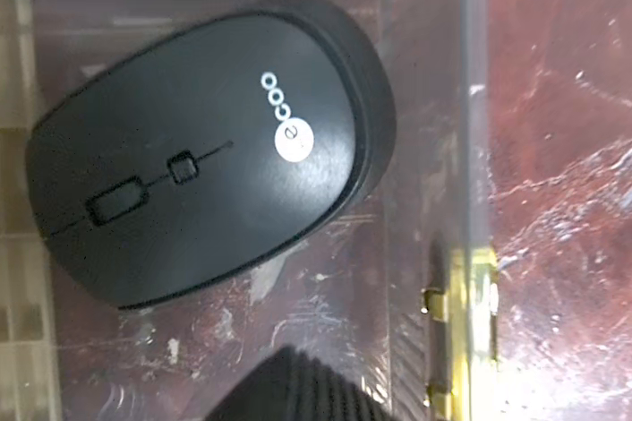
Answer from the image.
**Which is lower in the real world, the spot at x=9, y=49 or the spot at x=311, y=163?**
the spot at x=9, y=49

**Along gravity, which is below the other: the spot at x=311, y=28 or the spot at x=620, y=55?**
the spot at x=620, y=55

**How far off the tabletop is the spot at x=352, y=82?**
approx. 0.044 metres

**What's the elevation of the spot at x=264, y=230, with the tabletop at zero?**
approx. 0.041 metres

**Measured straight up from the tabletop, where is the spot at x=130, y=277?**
approx. 0.036 metres

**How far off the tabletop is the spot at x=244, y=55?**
approx. 0.045 metres

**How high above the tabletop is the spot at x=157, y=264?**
approx. 0.037 metres

